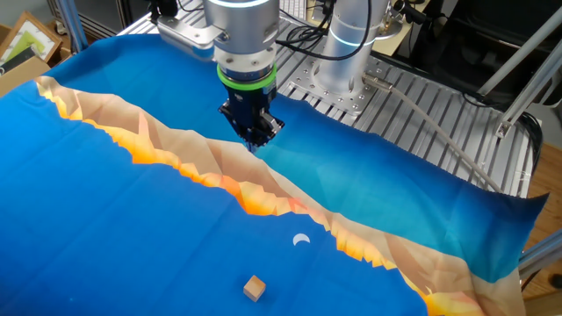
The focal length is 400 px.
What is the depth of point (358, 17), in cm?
95.9
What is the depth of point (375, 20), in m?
0.97
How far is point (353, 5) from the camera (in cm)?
94.4
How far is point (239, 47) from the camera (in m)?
0.52
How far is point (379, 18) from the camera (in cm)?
97.9
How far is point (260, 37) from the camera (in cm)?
51.1
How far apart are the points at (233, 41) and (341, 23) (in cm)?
56.0
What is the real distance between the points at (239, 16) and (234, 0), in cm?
2.4
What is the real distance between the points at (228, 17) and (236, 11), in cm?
1.2
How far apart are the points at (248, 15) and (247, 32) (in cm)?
2.0
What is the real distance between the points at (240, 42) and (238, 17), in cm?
3.4
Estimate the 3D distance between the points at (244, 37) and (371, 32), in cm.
58.6
